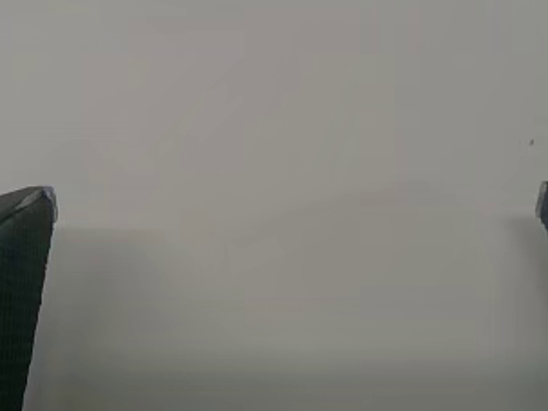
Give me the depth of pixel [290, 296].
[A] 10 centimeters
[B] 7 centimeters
A
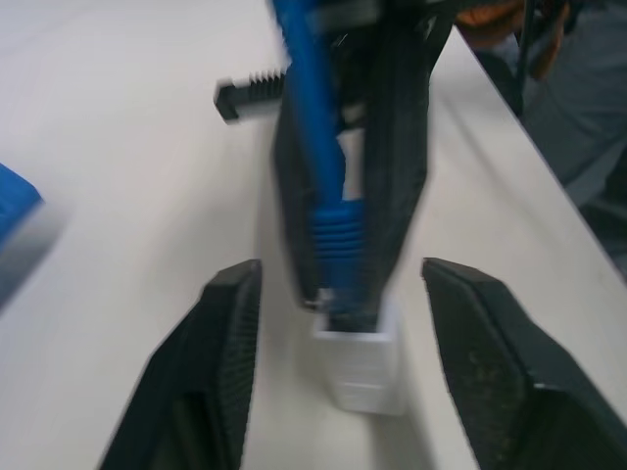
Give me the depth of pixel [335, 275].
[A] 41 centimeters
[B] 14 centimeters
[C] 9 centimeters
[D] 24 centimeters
C
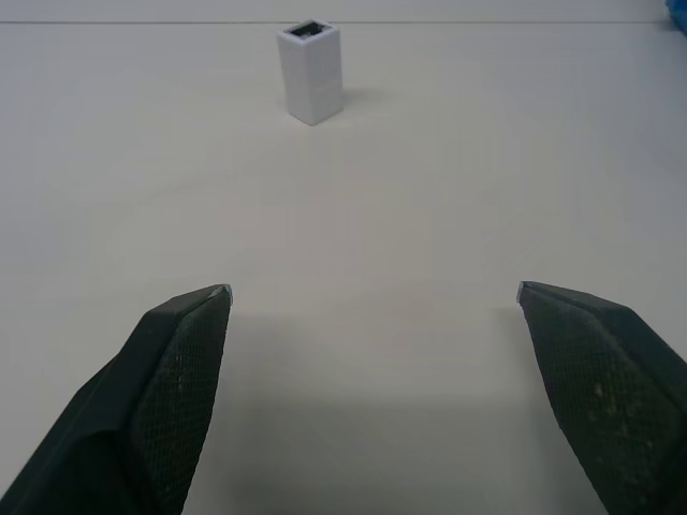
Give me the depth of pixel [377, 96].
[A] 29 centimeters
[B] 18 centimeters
B
